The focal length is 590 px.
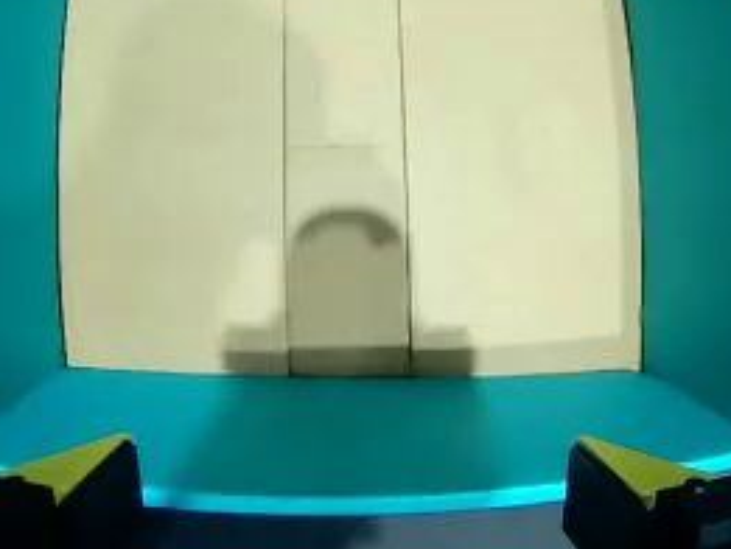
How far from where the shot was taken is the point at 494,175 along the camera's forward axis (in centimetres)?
32.7

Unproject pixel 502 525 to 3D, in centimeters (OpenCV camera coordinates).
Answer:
(8.7, 16.3, 35.1)

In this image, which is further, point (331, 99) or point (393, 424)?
point (331, 99)

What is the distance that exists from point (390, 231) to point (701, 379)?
0.19 m

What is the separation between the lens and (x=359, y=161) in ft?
1.07

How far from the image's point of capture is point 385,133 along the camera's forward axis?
325mm

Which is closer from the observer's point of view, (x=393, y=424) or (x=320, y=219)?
(x=393, y=424)

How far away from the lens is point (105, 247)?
0.33m

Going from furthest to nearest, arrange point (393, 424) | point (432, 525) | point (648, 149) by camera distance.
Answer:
point (432, 525), point (648, 149), point (393, 424)

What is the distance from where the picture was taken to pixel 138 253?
0.33m

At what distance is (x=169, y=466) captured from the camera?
222mm

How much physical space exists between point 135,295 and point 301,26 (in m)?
0.18

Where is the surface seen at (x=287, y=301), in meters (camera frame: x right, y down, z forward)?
(-0.044, 0.015, 0.331)

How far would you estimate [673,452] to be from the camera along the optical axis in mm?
216

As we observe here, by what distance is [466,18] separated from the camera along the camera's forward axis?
0.32 m

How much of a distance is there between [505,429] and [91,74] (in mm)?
307

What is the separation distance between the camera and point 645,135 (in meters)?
0.32

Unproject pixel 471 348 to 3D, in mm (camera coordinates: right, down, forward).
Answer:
(60, 43, 332)

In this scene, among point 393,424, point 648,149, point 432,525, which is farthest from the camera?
point 432,525

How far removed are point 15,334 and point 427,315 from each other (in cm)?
23.0

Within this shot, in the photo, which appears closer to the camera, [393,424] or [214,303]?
[393,424]

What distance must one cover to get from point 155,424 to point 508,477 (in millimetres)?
160

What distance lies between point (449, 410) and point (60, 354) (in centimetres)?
23.4
